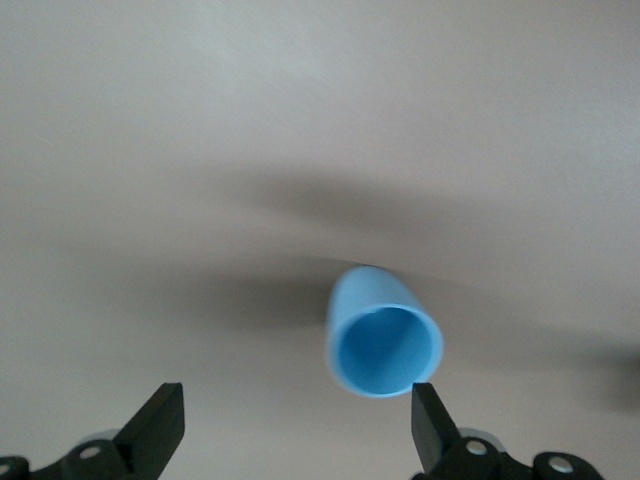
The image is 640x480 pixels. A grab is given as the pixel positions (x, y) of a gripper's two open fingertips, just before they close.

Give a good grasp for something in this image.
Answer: [[324, 348], [437, 316]]

